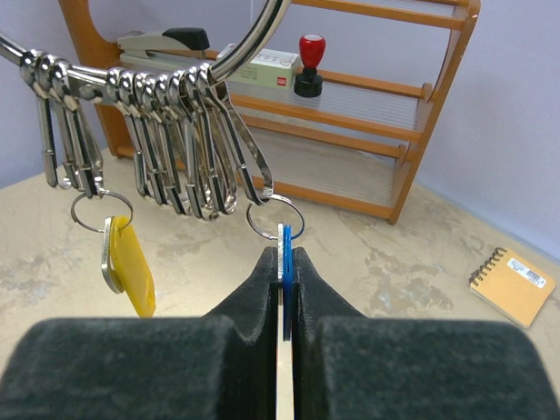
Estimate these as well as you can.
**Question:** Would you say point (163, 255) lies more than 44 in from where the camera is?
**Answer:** no

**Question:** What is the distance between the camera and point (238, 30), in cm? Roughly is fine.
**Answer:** ~78 cm

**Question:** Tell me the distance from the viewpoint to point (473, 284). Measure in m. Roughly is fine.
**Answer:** ~0.47 m

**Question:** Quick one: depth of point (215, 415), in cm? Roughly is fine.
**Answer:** ~3 cm

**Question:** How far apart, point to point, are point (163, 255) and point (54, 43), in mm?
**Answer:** ~366 mm

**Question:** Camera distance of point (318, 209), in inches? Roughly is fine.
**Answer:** ~22 in

